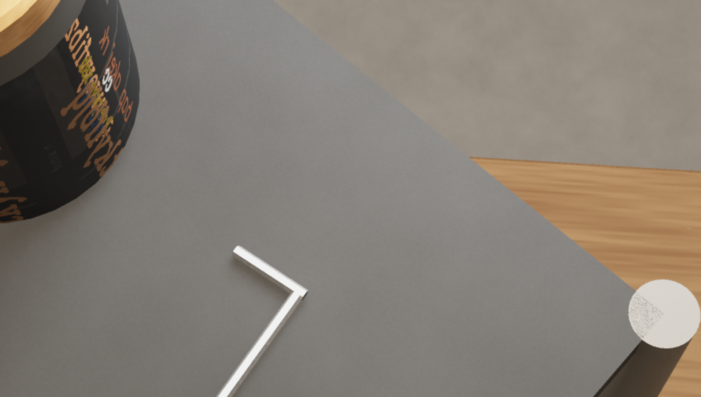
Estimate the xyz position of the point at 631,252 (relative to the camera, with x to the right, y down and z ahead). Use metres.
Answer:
(0.159, 0.031, 1.004)

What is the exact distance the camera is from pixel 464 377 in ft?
1.640

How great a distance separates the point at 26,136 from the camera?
46.4cm

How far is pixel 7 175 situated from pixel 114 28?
49mm

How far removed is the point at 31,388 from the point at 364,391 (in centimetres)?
9.3

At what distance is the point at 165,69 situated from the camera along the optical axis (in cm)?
53.5

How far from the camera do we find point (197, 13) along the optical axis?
0.541m

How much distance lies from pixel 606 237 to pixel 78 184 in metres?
0.547

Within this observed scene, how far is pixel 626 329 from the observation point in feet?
1.654

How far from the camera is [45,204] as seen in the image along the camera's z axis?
507 millimetres

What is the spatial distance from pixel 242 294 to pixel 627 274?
524mm

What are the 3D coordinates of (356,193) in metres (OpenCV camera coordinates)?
(0.002, -0.002, 0.520)

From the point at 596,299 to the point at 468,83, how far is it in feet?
4.983

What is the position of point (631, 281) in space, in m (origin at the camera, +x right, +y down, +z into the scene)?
(0.158, 0.047, 0.998)

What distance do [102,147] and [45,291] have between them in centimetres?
4.5

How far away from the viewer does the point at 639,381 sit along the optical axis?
1.763ft

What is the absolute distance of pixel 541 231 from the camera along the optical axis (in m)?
0.515

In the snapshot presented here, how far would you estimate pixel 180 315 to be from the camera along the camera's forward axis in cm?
50.7
